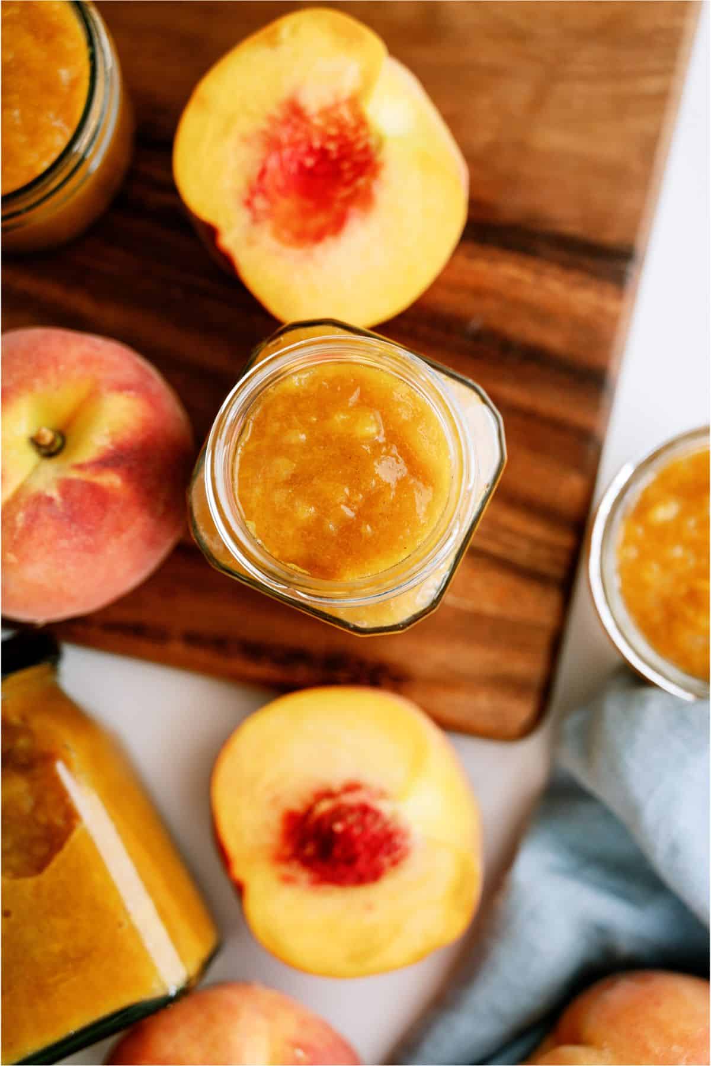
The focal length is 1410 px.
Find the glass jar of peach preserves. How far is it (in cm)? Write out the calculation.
Location: (346, 475)
Edges: (201, 548), (492, 405)
Size in pixels = √((492 − 201)² + (548 − 405)²) = 324 px
True size ≈ 7.3 cm
Distance = focal length × true size / size in pixels = 1410 × 7.3 / 324 = 31.8 cm
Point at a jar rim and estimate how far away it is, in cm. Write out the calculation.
Location: (227, 493)
Edges: (319, 603), (357, 335)
Size in pixels = √((357 − 319)² + (603 − 335)²) = 271 px
True size ≈ 6.2 cm
Distance = focal length × true size / size in pixels = 1410 × 6.2 / 271 = 32.3 cm
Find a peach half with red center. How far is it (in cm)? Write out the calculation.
Location: (322, 172)
Edges: (247, 37), (401, 308)
Size in pixels = √((401 − 247)² + (308 − 37)²) = 312 px
True size ≈ 7.7 cm
Distance = focal length × true size / size in pixels = 1410 × 7.7 / 312 = 34.8 cm
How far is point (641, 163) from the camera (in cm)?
38.5
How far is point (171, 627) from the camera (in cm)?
40.1
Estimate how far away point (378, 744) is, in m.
0.372
